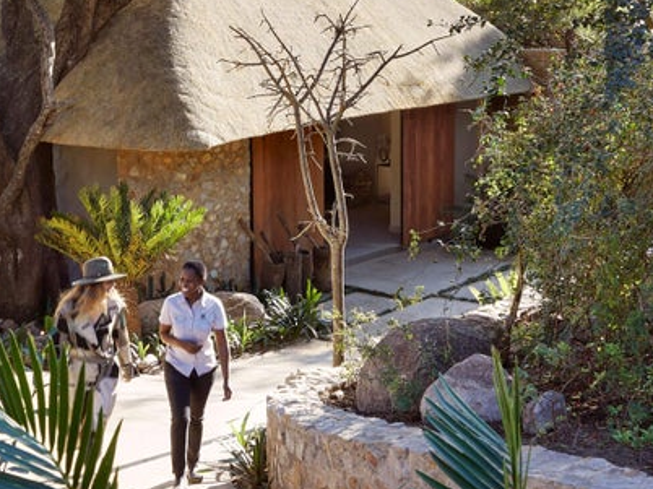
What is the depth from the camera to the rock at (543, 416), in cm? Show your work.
Edge pixels: (546, 391), (546, 434)
True size parallel to the image plane ≈ 23.1 cm
Size in pixels = 434 - 391 = 43 px
Focal length ≈ 1250 px
Distance from the camera = focal length * true size / size in pixels = 1250 * 23.1 / 43 = 671.5 cm
